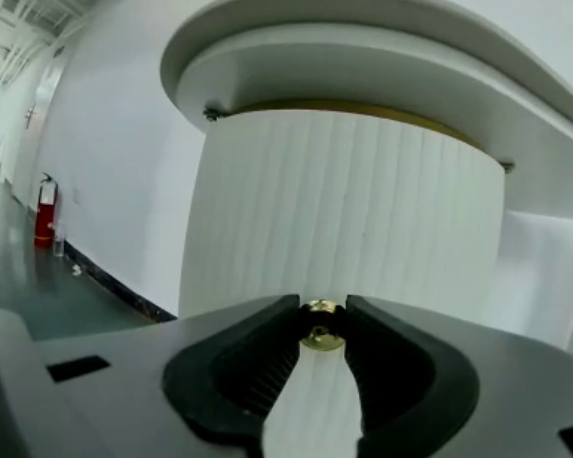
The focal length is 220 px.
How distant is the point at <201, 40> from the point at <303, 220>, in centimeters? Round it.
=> 15 cm.
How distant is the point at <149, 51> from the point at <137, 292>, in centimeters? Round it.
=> 130 cm.
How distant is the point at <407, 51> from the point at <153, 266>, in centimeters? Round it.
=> 111 cm.
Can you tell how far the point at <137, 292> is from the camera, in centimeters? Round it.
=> 99 cm.
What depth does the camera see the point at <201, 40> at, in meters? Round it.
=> 0.13 m.
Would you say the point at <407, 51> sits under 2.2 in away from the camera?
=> No.
